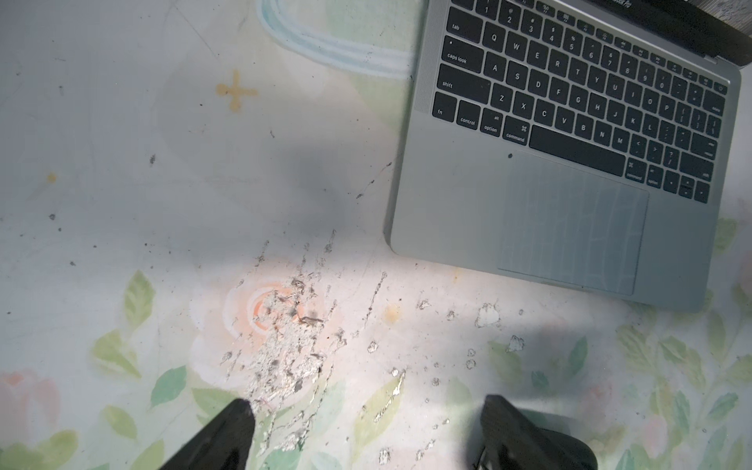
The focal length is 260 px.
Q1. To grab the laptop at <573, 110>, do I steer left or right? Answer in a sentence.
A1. To bring the tool in line with the laptop at <573, 110>, nudge it right.

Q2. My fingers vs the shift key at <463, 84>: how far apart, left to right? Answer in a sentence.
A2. Compared with the fingertips, the shift key at <463, 84> sits off to the side by 68 millimeters right.

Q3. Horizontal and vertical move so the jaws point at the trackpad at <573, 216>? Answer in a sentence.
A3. For a straight-on approach to the trackpad at <573, 216>, shift the end effector 165 millimeters right and 17 millimeters up.

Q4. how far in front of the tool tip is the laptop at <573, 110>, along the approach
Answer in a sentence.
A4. The approach-axis offset between the TCP and the laptop at <573, 110> is 168 millimeters.

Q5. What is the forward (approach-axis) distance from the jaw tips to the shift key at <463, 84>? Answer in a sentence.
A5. Looking down the gripper's axis, the fingertips are behind the shift key at <463, 84> by 155 millimeters.

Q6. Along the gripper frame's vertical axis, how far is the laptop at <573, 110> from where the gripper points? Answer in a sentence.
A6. The gripper's vertical error to the laptop at <573, 110>, expressed in its own frame, is 88 millimeters up.

